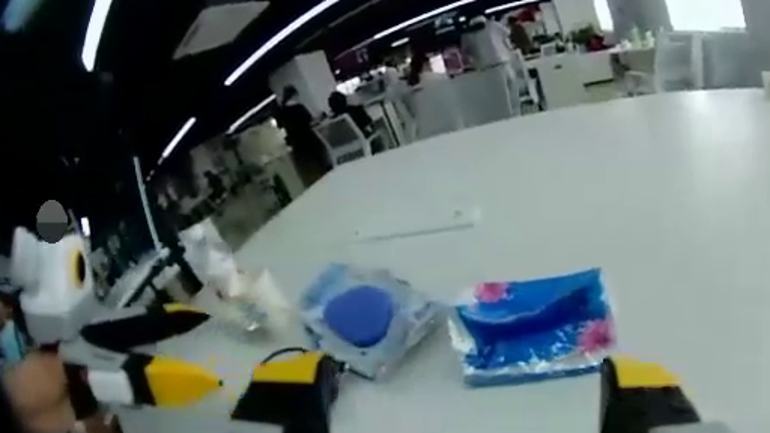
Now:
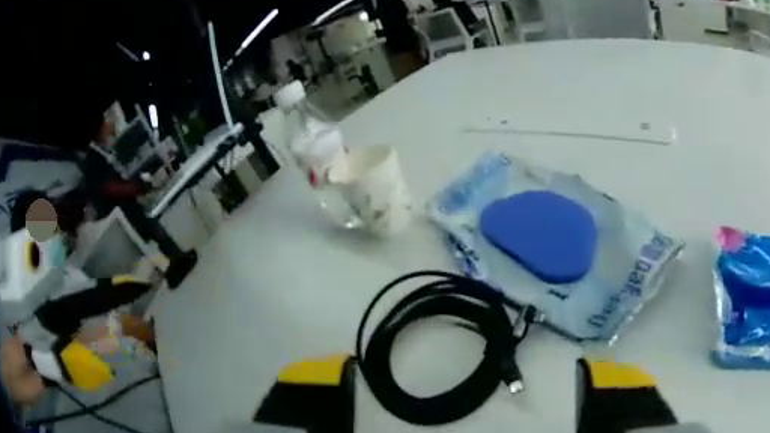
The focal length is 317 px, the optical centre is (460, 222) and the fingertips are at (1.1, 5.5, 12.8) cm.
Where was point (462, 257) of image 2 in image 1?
[313, 339]
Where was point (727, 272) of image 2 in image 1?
[465, 319]
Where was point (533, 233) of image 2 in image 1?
[352, 316]
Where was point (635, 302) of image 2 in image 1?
[400, 351]
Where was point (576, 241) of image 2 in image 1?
[377, 316]
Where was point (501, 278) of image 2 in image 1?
[333, 349]
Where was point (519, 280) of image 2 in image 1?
[343, 348]
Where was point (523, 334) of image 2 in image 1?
[338, 379]
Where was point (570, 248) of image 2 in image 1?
[373, 322]
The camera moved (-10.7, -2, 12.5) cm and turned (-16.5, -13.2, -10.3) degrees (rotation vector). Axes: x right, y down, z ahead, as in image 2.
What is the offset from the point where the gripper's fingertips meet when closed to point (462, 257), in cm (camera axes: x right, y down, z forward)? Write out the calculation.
Same point in image 1: (313, 339)
Lens distortion: too large to triangulate
Depth ≈ 25.6 cm
Right of the camera = (x - centre x) · depth / focal length = (462 - 460) · 25.6 / 317 = 0.2 cm
Down from the camera = (y - centre y) · depth / focal length = (257 - 222) · 25.6 / 317 = 2.8 cm
From the fingertips = (right, down, depth) - fingertips = (0.2, 2.8, 25.6) - (1.1, 5.5, 12.8) = (-0.9, -2.7, 12.8) cm
If I closed now, would that point be between the fingertips? no
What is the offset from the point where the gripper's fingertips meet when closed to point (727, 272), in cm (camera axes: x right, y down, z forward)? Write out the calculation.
Same point in image 1: (465, 319)
Lens distortion: too large to triangulate
Depth ≈ 13.9 cm
Right of the camera ≈ 16.1 cm
Down from the camera ≈ 3.1 cm
From the fingertips = (right, down, depth) - fingertips = (16.1, 3.1, 13.9) - (1.1, 5.5, 12.8) = (15.0, -2.4, 1.1) cm
If I closed now, would that point be between the fingertips? no
